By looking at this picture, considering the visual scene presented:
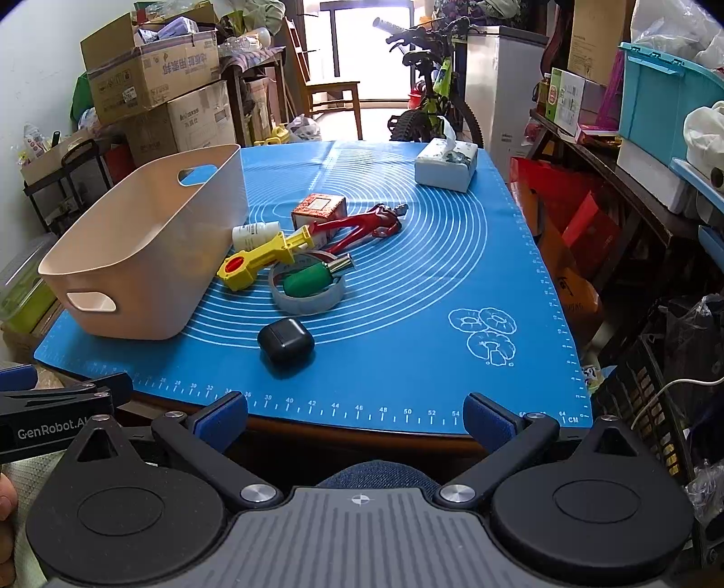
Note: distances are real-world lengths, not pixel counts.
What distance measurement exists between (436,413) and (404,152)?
0.57m

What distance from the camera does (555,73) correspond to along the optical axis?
31.27 inches

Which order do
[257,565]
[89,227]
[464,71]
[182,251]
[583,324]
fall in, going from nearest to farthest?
[257,565], [182,251], [89,227], [583,324], [464,71]

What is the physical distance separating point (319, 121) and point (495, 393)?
253.1 cm

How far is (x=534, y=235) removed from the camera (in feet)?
2.24

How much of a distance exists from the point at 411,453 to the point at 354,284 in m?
0.19

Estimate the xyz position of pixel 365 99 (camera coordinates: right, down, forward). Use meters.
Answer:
(0.024, -1.970, 2.616)

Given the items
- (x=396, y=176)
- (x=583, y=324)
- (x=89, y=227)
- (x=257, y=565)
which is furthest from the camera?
(x=583, y=324)

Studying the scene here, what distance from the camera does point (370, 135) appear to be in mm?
2084

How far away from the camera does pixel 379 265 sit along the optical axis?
385mm

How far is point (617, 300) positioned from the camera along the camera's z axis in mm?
711

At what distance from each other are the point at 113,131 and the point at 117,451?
1365 millimetres

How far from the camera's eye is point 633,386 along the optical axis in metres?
0.50

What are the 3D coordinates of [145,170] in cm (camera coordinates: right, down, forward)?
(-34.7, -23.3, 42.2)

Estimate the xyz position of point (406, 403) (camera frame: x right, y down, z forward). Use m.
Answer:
(0.035, 0.070, 0.264)

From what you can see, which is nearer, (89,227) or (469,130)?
(89,227)

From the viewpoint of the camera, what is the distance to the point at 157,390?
0.28 m

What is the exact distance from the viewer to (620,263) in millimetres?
634

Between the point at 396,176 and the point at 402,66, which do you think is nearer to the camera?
the point at 396,176

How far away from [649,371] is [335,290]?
23.58 inches

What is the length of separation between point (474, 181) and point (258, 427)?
52.0 cm

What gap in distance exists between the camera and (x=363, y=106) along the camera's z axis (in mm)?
2608

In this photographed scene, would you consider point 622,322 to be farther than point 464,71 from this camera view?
No
